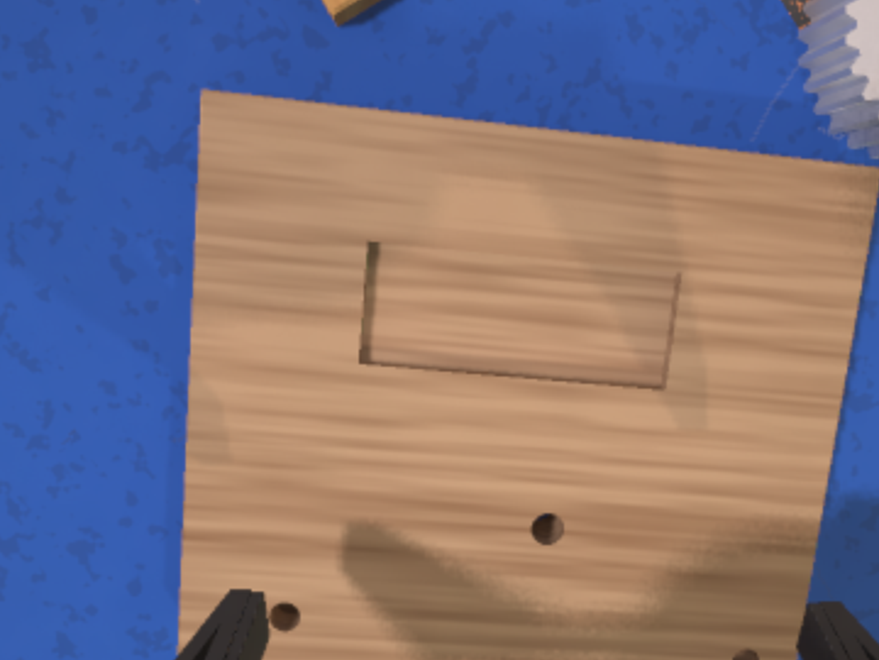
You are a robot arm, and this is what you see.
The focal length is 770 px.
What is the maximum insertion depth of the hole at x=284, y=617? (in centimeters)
0.8
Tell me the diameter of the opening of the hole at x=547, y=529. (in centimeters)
0.7
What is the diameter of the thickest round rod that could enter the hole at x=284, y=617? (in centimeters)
0.7
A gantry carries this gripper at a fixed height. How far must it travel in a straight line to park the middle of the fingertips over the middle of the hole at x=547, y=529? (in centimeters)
0.8
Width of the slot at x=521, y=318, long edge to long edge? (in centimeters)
2.5
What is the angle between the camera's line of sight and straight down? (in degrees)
7
